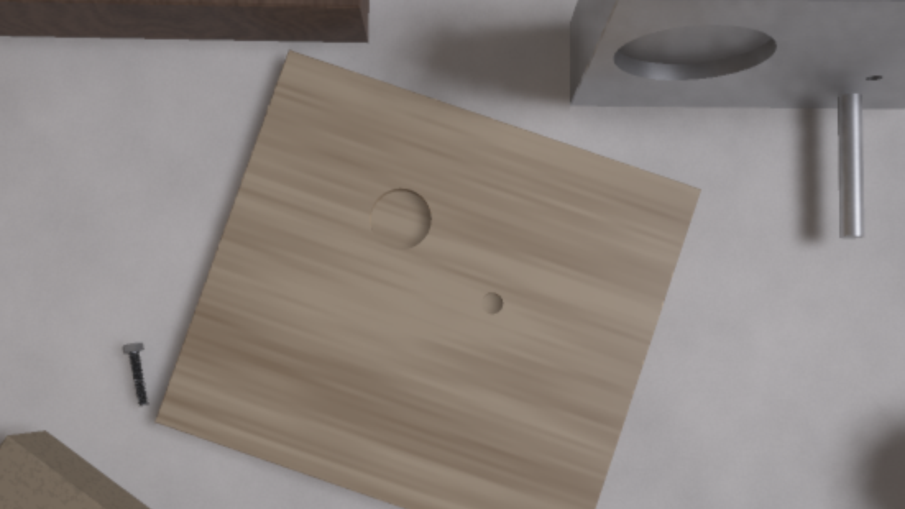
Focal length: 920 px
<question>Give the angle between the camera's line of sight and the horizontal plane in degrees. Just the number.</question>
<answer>82</answer>
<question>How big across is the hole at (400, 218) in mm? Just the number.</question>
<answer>21</answer>
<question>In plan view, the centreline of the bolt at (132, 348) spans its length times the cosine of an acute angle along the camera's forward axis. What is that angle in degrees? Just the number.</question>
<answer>13</answer>
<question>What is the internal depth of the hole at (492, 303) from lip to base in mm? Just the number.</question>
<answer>3</answer>
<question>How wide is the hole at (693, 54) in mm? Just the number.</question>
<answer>46</answer>
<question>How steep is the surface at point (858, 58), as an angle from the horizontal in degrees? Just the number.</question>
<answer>90</answer>
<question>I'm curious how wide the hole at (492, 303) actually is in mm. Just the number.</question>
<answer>7</answer>
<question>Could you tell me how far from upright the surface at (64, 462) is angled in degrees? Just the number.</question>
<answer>0</answer>
